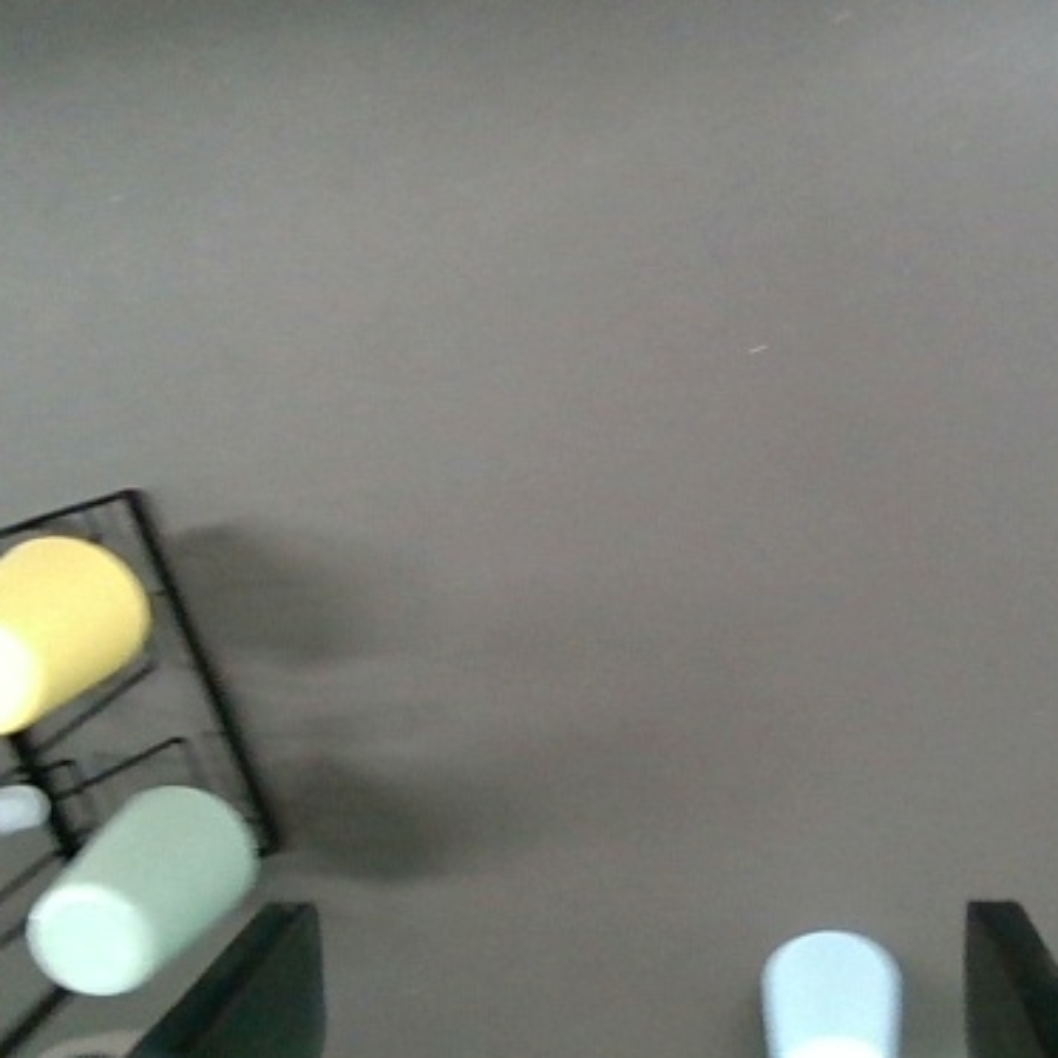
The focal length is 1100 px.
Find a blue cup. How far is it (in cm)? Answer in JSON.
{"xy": [832, 1028], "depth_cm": 57.5}
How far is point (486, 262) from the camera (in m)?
0.55
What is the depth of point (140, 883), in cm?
50.2
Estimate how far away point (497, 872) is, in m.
0.65
